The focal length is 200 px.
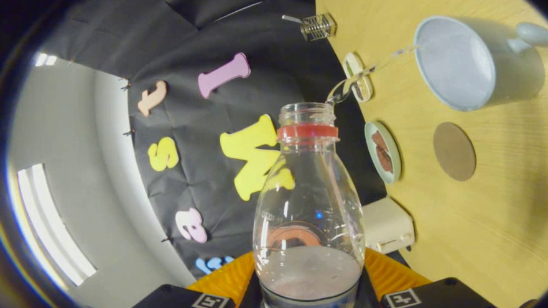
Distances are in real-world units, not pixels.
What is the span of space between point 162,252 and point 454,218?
1.466 meters

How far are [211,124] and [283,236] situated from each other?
874mm

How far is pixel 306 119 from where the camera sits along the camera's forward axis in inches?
3.75

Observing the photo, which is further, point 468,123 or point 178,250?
point 178,250

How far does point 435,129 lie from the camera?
0.768 ft

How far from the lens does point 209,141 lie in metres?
0.895

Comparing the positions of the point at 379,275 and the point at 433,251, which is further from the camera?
the point at 433,251

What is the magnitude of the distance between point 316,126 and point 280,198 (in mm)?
42

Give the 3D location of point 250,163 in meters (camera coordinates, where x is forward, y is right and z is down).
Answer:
(0.846, -0.101, 0.043)

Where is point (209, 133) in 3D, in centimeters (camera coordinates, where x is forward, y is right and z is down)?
(89.2, -29.9, -10.7)

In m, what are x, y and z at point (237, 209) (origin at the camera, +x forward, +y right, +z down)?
(0.863, -0.169, 0.283)

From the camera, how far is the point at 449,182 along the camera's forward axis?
227 mm

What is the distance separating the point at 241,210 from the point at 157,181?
0.548 metres

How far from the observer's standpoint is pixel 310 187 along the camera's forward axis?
0.088 meters

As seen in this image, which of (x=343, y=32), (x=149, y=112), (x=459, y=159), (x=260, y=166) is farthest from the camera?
(x=149, y=112)

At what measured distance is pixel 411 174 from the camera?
0.381 meters

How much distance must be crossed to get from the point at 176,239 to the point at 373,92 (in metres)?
1.229

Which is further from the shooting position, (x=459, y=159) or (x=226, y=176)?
(x=226, y=176)

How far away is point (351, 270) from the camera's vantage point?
79mm

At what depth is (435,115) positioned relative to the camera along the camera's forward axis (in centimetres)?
22.1

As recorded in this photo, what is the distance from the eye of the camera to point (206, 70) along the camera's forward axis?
875mm

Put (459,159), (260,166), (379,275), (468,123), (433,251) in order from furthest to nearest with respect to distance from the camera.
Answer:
(260,166) → (433,251) → (459,159) → (468,123) → (379,275)

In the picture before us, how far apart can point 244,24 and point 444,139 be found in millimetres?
1050
